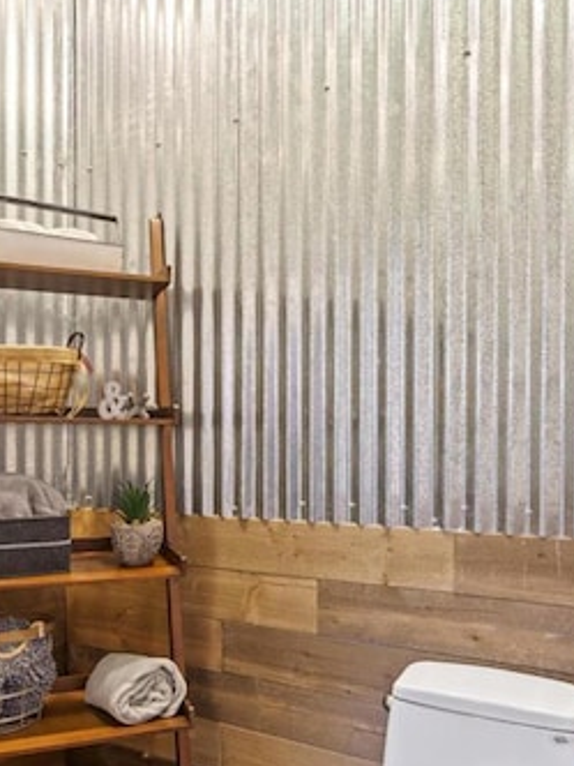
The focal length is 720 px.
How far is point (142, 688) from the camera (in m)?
1.892
